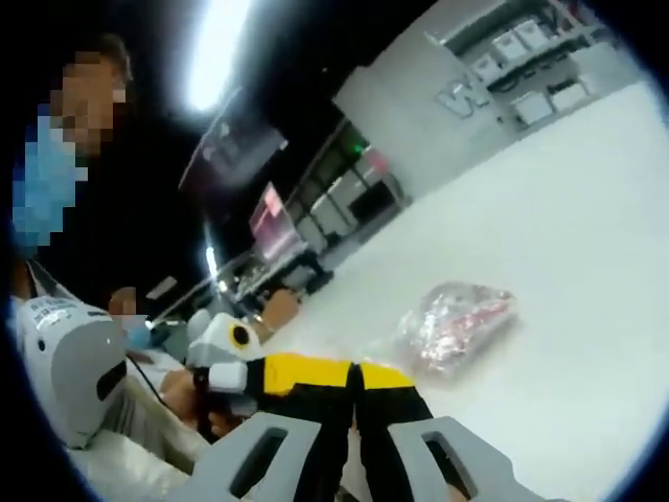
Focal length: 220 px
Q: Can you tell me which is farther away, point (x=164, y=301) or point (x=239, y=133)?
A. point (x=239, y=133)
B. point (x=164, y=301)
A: B
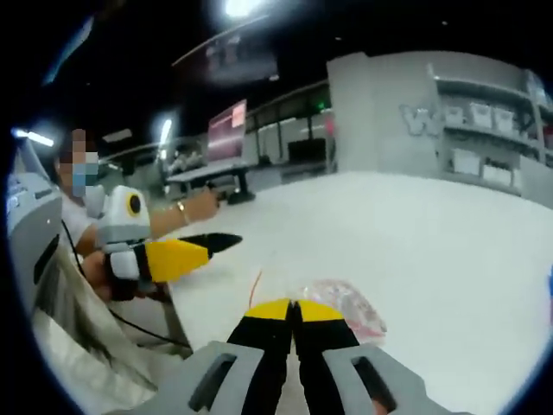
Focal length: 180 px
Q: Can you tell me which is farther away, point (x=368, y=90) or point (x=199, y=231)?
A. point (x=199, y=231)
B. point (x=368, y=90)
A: B
